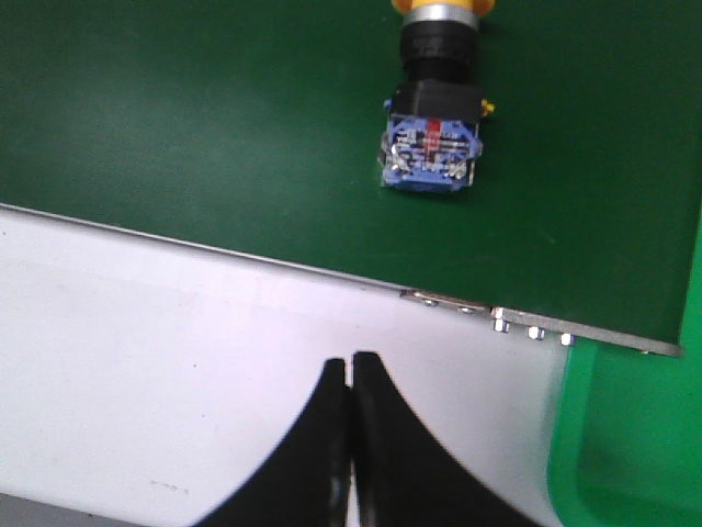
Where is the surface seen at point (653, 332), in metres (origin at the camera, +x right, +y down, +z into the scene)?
(0.125, 0.033, 0.222)

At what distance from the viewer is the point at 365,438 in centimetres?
8.4

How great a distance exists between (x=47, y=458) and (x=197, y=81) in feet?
0.679

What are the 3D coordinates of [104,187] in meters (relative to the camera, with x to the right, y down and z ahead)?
(-0.102, -0.027, 0.228)

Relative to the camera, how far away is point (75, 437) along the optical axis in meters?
0.282

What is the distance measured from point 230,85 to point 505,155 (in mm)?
120

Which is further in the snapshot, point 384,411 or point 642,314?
point 642,314

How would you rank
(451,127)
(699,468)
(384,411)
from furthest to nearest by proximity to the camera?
1. (699,468)
2. (451,127)
3. (384,411)

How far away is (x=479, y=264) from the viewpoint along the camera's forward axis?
225mm

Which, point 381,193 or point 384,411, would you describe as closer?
point 384,411

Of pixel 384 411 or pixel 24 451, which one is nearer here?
pixel 384 411

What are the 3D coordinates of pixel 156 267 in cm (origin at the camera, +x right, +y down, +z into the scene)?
(-10.2, 0.9, 29.0)

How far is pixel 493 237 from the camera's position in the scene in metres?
0.226

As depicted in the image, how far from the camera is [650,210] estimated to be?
0.227 metres

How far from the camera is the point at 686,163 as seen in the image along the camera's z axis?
9.00 inches

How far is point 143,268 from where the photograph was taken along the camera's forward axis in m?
0.290

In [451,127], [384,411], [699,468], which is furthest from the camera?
[699,468]

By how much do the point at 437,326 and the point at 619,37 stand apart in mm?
158

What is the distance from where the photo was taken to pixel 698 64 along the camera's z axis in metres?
0.231

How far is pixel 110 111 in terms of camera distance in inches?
9.06

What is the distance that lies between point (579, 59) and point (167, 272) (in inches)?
8.81

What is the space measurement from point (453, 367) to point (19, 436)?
229 millimetres

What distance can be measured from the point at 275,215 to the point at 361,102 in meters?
0.060
